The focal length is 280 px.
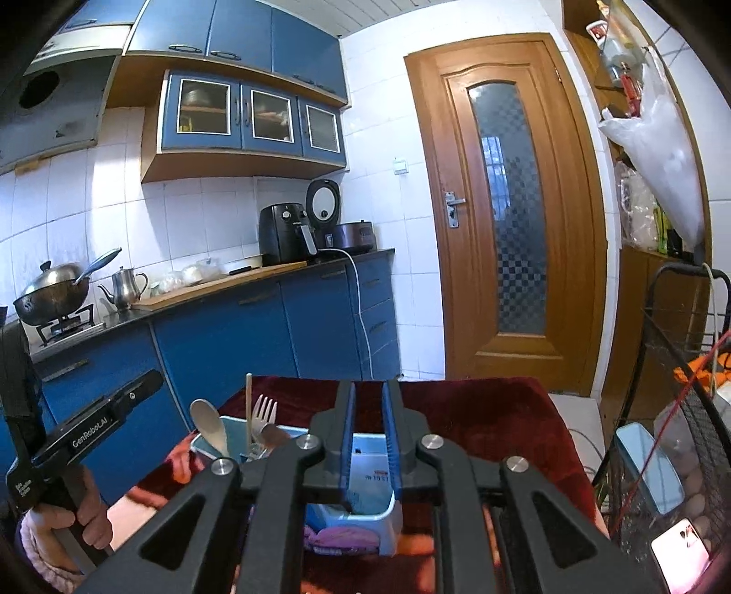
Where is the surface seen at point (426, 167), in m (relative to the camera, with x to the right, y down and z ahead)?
(0.309, -0.774, 1.276)

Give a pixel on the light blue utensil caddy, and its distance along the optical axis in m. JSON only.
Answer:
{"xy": [366, 517], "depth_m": 0.172}

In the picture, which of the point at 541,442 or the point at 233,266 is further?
the point at 233,266

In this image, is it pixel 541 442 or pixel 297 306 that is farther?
pixel 297 306

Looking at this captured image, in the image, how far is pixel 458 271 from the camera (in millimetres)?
1339

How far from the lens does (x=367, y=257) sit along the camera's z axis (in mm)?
1344

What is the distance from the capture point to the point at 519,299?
1223 millimetres

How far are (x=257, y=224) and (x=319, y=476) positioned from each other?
1.522 meters

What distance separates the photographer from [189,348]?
2.187ft

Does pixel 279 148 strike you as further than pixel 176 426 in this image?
Yes

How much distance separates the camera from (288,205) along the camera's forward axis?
1.161 meters

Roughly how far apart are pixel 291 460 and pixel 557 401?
1534 mm

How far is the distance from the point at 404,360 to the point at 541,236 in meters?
1.069

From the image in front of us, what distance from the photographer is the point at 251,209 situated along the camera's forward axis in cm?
132.8

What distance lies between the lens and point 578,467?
0.218 m

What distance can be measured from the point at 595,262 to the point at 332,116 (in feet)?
5.292

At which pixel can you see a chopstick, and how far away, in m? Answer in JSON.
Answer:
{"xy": [249, 411], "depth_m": 0.243}

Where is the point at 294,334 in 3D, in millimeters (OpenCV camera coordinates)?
(-262, 64, 1001)

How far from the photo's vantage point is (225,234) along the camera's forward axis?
1226mm
